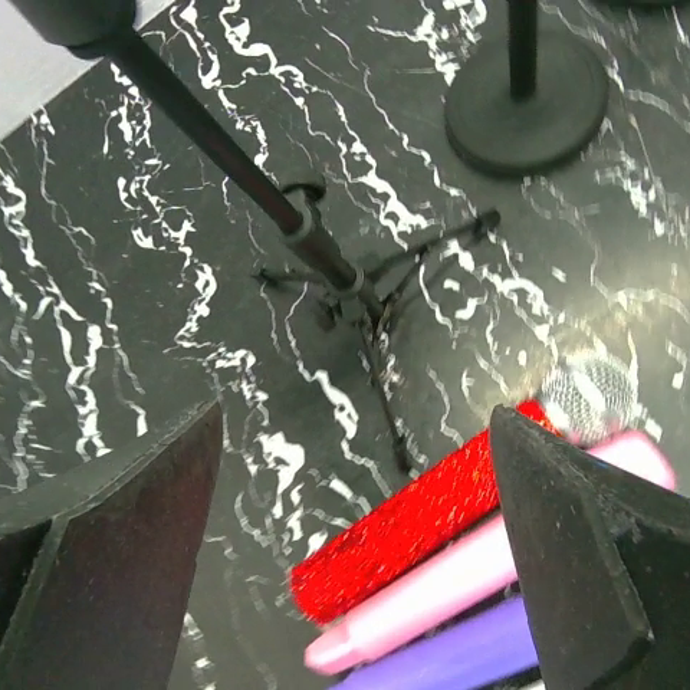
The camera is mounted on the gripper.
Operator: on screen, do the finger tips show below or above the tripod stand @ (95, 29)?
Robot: below
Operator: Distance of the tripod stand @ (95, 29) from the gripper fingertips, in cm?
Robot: 11.7 centimetres
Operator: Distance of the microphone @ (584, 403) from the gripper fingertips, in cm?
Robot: 19.1 centimetres
